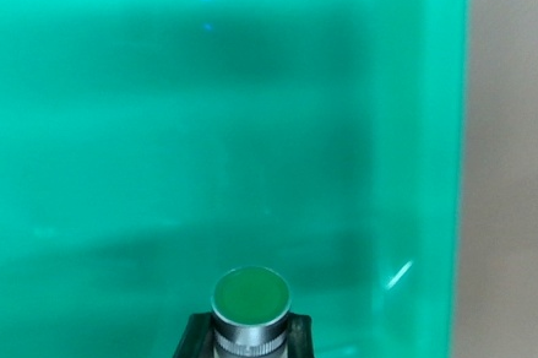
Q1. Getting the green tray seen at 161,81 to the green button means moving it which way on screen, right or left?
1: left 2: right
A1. 2

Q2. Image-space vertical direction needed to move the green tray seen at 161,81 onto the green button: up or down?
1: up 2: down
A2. 2

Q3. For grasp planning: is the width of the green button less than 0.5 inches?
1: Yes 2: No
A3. 2

